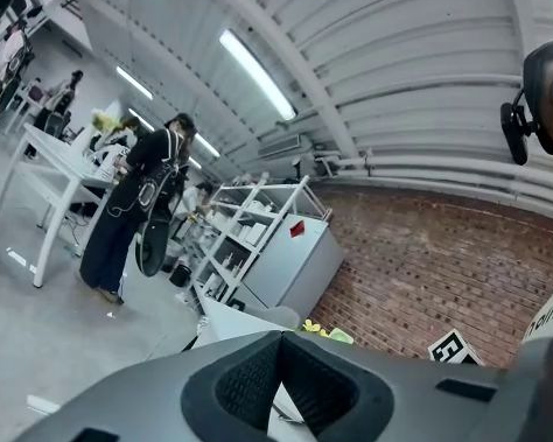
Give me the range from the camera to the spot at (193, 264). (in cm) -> About 263.2 cm
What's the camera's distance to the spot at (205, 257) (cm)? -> About 245.3 cm
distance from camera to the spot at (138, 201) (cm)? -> About 102.1 cm
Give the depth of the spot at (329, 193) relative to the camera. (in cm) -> About 263.0 cm
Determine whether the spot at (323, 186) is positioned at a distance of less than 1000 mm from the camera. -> No
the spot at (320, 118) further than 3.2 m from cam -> No
